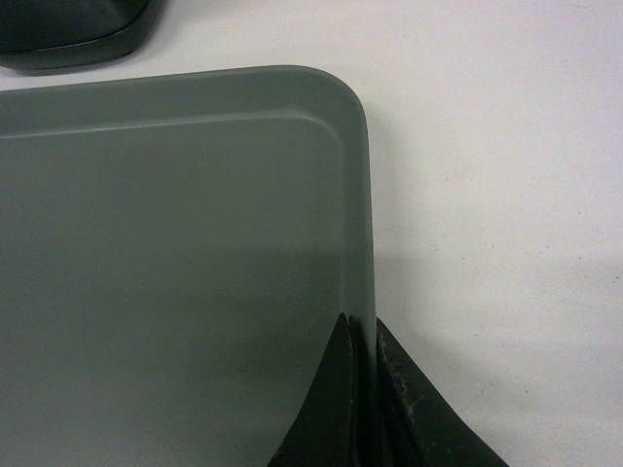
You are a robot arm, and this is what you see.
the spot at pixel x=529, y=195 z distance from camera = 0.131 m
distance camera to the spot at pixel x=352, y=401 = 0.070 m
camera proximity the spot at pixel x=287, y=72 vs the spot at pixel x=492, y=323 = the spot at pixel x=492, y=323
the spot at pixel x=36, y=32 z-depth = 0.189 m
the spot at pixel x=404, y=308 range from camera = 0.116 m
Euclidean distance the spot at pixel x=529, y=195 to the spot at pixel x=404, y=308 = 0.060 m
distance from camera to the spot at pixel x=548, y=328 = 0.108 m
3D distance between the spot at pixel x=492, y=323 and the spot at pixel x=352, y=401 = 0.059 m
